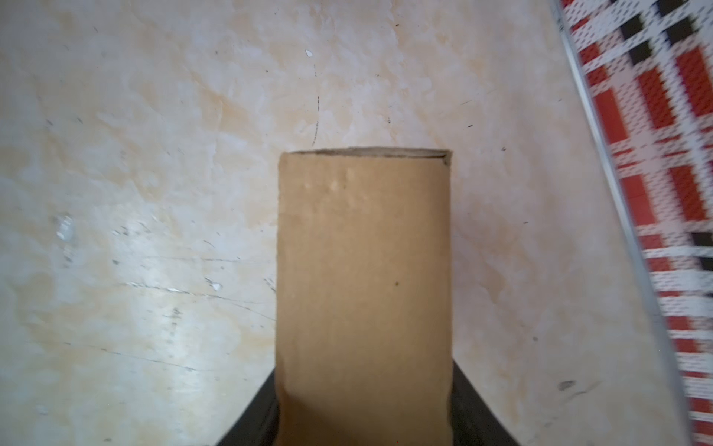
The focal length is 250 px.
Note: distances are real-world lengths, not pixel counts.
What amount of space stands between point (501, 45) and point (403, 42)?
0.409 feet

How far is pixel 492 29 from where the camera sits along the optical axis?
0.969 feet

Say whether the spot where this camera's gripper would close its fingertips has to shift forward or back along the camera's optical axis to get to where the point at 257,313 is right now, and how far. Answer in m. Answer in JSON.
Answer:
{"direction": "forward", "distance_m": 0.129}

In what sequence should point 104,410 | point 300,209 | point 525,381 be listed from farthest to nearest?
point 525,381, point 104,410, point 300,209

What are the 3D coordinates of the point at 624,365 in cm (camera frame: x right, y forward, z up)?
(32.2, 30.5, -17.0)

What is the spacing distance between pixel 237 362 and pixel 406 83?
301mm

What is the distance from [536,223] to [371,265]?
11.71 inches

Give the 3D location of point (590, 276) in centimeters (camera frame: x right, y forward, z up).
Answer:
(27.7, 30.3, -6.7)

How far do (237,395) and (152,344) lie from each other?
0.08 metres

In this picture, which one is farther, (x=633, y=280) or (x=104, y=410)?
(x=633, y=280)

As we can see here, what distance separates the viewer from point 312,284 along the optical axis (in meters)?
0.07

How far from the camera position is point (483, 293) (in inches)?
10.67

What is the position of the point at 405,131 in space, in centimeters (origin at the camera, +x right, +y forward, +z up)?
(4.7, 26.4, 8.5)

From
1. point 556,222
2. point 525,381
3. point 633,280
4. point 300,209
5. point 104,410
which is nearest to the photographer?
point 300,209

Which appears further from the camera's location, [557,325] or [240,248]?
[557,325]

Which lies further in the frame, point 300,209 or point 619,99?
point 619,99

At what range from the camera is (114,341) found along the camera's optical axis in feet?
0.66

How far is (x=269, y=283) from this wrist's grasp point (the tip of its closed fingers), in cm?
15.6

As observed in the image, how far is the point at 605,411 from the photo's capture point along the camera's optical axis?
295mm

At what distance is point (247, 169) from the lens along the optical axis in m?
0.23

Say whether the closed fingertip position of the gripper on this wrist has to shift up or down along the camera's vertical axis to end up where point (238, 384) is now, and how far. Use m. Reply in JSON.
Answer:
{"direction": "down", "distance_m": 0.085}

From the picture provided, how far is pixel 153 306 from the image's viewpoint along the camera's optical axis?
0.678ft

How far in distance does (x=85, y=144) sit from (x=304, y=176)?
0.25 metres

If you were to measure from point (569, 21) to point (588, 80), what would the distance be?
0.268 feet

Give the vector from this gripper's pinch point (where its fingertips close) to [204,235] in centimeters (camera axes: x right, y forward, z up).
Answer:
(-13.6, 12.4, 3.6)

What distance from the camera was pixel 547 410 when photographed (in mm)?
279

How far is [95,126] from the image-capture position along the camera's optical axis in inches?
8.10
